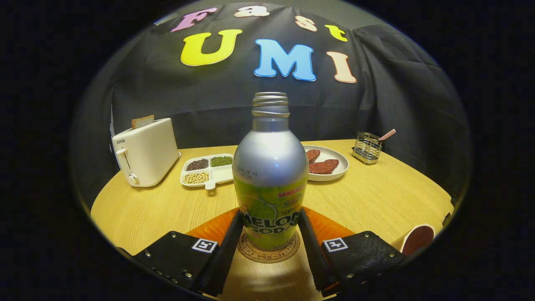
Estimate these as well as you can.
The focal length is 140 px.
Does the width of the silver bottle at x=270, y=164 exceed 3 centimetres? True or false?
True.
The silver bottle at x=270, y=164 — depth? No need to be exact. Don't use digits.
Eight centimetres.
